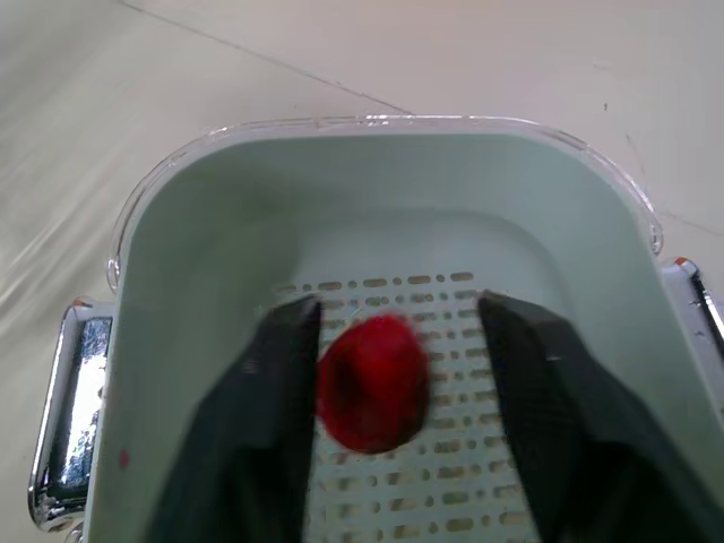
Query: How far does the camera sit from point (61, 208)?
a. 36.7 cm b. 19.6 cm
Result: b
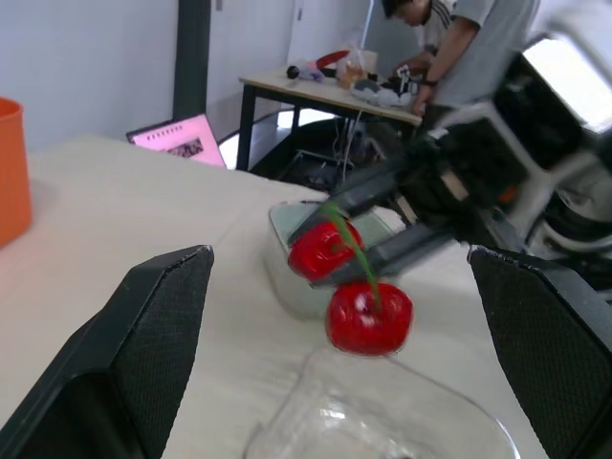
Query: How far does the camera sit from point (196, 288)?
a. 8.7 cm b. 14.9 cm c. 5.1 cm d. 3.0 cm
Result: a
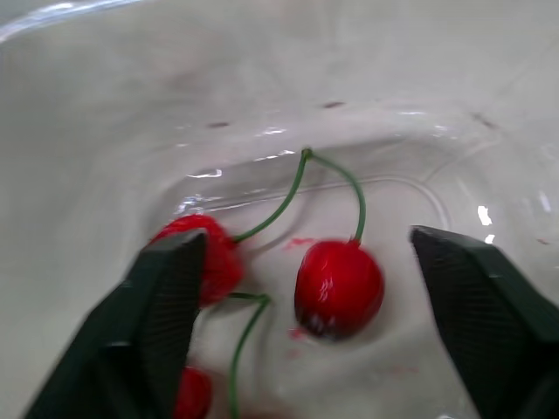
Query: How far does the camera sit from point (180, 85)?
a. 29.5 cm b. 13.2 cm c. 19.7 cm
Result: b
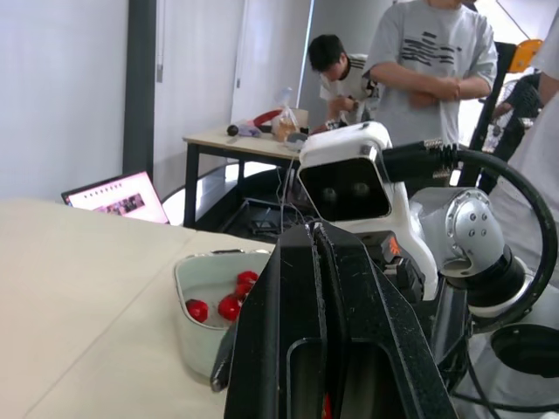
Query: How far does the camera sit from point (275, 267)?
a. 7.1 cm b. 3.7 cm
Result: a
